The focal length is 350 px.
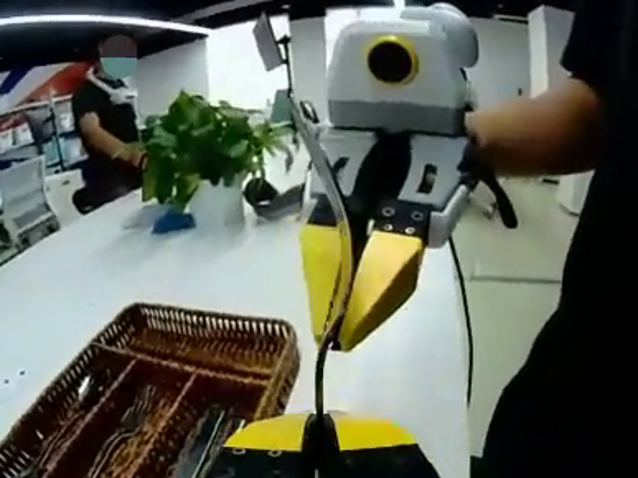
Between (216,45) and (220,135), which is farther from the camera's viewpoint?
(216,45)

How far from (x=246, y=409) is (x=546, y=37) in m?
4.684

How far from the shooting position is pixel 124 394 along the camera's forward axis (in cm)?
31.0

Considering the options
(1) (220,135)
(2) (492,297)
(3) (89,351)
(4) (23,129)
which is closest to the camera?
(3) (89,351)

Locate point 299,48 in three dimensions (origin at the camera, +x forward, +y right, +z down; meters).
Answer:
(4.663, -0.274, -2.856)

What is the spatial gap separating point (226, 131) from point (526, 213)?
3010 mm

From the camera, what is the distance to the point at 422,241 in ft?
0.462

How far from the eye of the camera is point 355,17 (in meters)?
4.262

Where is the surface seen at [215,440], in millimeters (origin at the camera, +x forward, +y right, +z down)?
(287, -101, 195)

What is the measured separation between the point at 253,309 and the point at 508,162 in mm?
394

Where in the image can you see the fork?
(320, 381)

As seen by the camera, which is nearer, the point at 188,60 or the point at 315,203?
the point at 315,203

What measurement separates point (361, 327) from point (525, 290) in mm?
2026

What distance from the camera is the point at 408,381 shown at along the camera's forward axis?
357 millimetres

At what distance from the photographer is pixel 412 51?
6.00 inches

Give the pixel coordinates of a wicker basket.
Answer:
(241, 338)

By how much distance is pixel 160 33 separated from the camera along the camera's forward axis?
4735 mm

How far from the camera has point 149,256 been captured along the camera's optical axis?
701 mm

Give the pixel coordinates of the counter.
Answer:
[10, 320]

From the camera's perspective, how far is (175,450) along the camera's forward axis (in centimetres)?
26.4

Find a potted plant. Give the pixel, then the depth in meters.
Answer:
(201, 147), 0.670 meters
